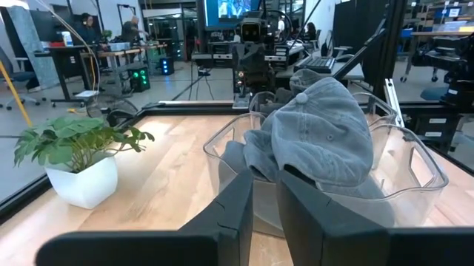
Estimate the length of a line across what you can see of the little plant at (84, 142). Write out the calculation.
Actual span ≈ 7.7 cm
Edges: (84, 117), (84, 169)
Apparent span = 169 - 117 = 52 px
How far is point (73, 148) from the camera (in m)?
0.319
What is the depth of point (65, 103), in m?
4.027
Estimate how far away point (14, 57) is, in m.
3.830
